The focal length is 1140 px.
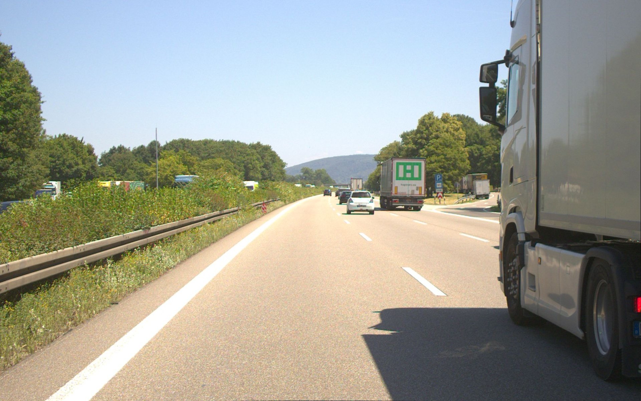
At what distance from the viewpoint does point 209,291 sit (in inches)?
665

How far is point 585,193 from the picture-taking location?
31.7ft

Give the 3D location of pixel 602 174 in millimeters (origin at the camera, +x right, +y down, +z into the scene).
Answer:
(2264, -169, 9110)

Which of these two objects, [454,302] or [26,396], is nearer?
[26,396]

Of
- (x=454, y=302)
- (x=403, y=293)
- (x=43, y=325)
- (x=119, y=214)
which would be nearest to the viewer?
(x=43, y=325)

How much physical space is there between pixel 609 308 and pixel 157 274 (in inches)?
441

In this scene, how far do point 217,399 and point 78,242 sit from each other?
7650 mm

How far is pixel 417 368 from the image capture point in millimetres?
9836

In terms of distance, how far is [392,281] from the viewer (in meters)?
18.9

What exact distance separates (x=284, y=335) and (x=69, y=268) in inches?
155

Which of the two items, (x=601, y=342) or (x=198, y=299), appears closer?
(x=601, y=342)

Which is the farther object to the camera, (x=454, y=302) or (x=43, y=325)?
(x=454, y=302)

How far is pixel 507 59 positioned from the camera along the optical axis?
12357 mm

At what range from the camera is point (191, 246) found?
26027 millimetres

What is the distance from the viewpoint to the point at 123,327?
1253 cm

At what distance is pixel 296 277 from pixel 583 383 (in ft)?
35.7

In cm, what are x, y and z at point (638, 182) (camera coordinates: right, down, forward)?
(228, -10, 814)

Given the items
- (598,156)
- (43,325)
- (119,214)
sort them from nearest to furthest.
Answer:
(598,156) → (43,325) → (119,214)

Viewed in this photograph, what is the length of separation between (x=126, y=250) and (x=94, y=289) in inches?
172

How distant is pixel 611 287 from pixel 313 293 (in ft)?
26.6

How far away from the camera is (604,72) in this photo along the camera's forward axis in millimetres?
8987

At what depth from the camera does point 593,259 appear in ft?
32.3

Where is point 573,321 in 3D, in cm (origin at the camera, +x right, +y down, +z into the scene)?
(226, 110, 1015)
